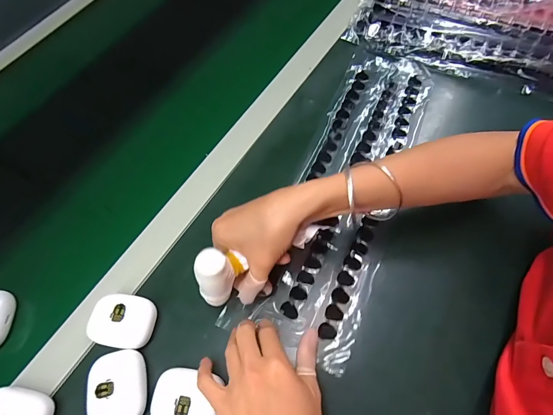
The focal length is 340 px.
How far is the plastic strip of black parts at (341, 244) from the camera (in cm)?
40.1
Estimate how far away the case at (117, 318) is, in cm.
32.7
